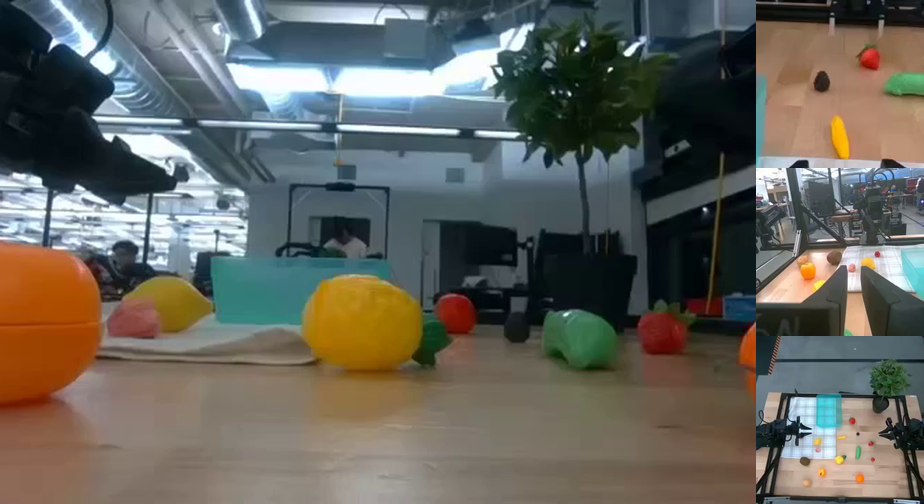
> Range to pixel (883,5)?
74.7 centimeters
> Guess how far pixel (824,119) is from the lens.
37.8 centimeters
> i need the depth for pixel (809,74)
48.9 centimeters
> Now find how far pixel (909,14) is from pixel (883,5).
6.3 centimeters
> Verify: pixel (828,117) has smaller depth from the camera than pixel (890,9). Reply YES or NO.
YES
